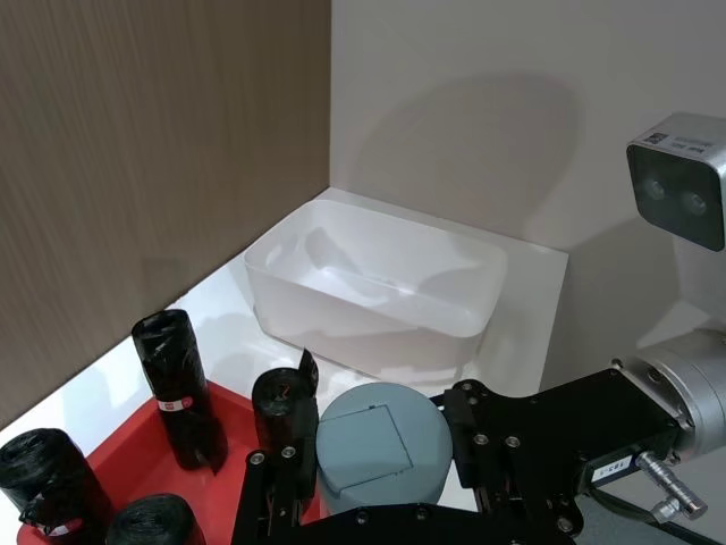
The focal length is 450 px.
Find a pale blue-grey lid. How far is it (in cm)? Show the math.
Location: (383, 437)
Endpoints: (316, 452), (449, 438)
Apparent size = sqrt((449 - 316)^2 + (452 - 438)^2) = 134 px
Physical size ≈ 5.0 cm
Distance from the camera = focal length * physical size / apparent size = 450 * 5.0 / 134 = 16.8 cm
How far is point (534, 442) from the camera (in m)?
0.20
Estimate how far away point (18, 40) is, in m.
0.38
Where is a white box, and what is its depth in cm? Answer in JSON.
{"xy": [389, 295], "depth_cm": 67.4}
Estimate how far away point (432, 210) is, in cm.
86.8
